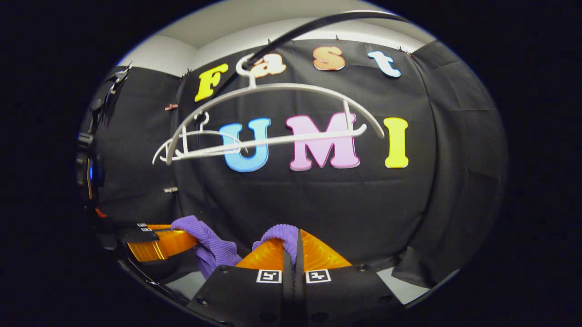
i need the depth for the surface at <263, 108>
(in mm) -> ~725 millimeters.
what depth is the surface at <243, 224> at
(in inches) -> ~33.2 inches.
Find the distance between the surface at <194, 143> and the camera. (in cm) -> ~78.6 centimeters.
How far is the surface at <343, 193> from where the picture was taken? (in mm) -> ~713 millimeters.
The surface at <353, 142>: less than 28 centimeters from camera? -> No.
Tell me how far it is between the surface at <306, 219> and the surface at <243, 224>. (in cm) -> ~41.5 centimeters.
